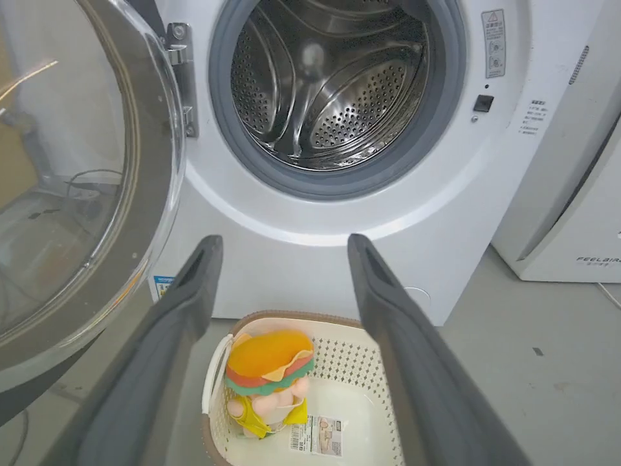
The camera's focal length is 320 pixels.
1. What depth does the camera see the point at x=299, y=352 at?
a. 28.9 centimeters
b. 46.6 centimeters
b. 46.6 centimeters
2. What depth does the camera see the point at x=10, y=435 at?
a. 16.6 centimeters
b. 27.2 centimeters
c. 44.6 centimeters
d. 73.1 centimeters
c. 44.6 centimeters
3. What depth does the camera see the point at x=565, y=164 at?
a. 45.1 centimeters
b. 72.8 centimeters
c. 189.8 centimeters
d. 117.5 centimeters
b. 72.8 centimeters
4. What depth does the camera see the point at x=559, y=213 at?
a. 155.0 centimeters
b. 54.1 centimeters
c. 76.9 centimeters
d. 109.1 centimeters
c. 76.9 centimeters
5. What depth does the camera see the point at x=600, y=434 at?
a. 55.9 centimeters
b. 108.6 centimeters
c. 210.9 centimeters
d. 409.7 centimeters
a. 55.9 centimeters
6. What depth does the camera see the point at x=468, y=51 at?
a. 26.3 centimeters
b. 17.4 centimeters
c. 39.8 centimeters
c. 39.8 centimeters
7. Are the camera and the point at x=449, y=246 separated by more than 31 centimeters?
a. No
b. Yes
b. Yes
